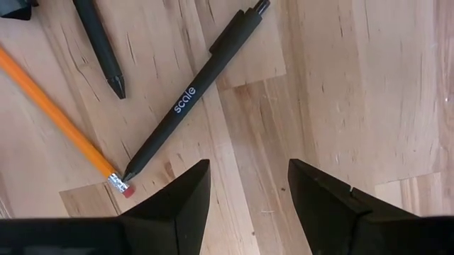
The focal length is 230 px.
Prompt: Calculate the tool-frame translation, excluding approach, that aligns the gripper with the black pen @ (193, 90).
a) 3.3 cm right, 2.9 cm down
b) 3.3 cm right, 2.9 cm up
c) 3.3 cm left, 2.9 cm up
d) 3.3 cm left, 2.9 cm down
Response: c) 3.3 cm left, 2.9 cm up

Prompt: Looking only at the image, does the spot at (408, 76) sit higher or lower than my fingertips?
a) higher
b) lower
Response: a) higher

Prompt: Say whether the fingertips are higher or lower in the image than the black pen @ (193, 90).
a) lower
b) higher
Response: a) lower

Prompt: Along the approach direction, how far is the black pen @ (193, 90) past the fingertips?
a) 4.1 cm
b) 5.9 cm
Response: a) 4.1 cm

